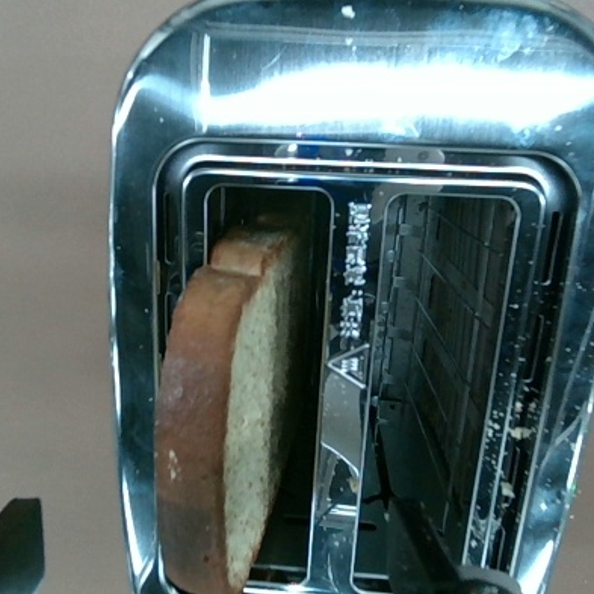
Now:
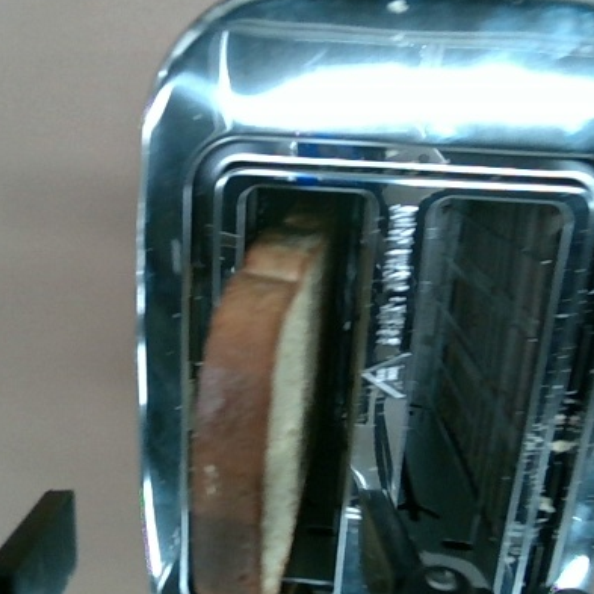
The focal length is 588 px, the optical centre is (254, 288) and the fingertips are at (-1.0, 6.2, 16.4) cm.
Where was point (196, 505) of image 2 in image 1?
[160, 490]
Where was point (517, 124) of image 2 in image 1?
[466, 122]
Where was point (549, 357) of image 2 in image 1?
[504, 346]
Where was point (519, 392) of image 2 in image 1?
[481, 381]
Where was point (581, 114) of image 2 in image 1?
[526, 112]
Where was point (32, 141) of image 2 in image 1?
[17, 145]
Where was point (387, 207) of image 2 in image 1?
[346, 204]
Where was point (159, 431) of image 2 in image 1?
[133, 422]
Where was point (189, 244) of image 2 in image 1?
[156, 242]
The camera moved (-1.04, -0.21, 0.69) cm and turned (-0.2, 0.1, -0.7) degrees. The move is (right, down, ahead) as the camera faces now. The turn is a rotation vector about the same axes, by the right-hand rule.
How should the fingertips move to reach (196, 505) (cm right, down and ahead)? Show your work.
Match in image 1: (160, 490)
Lens distortion: small
Corrected for the turn = (160, 490) rotated by (0.2, -0.1, 0.7) degrees = (157, 487)
Shift in x = 157 − 196 = -39 px
Pixels from centre = 157 − 254 = -97 px
Depth = (focal length × move right − pixels from centre × move ahead) / shift = (588 × (-1.04) − (-97) × 0.69) / (-39) = (-611.52 − (-66.93)) / (-39) = -544.59 / (-39) = 14.0 cm
Right of the camera = (x − centre x) × depth / focal length = (196 − 254) × 14.0 / 588 = -1.4 cm
Down from the camera = (y − centre y) × depth / focal length = (505 − 288) × 14.0 / 588 = 5.2 cm
From the fingertips = (right, down, depth) − fingertips = (-1.4, 5.2, 14.0) − (-1.0, 6.2, 16.4) = (-0.4, -1.0, -2.4) cm
Between the fingers? maybe
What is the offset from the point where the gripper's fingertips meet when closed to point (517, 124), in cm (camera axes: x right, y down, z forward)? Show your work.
Match in image 1: (466, 122)
Lens distortion: small
Corrected for the turn = (466, 122) rotated by (0.2, -0.1, 0.7) degrees = (467, 122)
Shift in x = 467 − 517 = -50 px
Pixels from centre = 467 − 254 = 213 px
Depth = (focal length × move right − pixels from centre × move ahead) / shift = (588 × (-1.04) − 213 × 0.69) / (-50) = (-611.52 − 146.97) / (-50) = -758.49 / (-50) = 15.2 cm
Right of the camera = (x − centre x) × depth / focal length = (517 − 254) × 15.2 / 588 = 6.8 cm
Down from the camera = (y − centre y) × depth / focal length = (124 − 288) × 15.2 / 588 = -4.2 cm
From the fingertips = (right, down, depth) − fingertips = (6.8, -4.2, 15.2) − (-1.0, 6.2, 16.4) = (7.8, -10.4, -1.2) cm
Between the fingers? no
